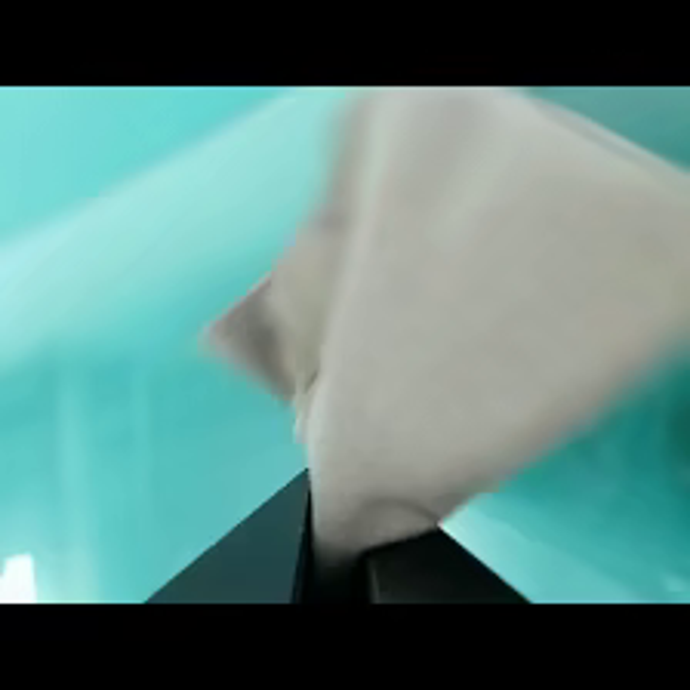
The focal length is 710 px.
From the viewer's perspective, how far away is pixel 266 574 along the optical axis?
11.2 cm

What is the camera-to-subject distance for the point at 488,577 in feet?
0.376

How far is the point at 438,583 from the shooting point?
11.1cm

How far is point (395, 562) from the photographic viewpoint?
0.122 meters

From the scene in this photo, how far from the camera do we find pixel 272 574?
0.113 m

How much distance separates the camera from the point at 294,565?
0.118 meters
